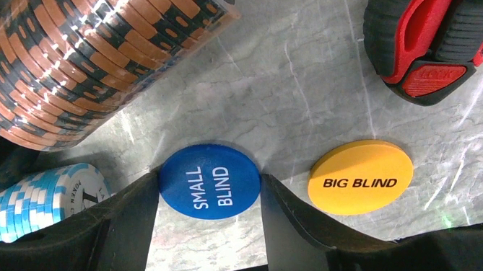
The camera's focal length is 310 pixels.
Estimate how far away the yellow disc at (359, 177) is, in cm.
13.6
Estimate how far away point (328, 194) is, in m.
0.152
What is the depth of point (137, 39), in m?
0.069
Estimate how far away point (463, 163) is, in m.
0.144
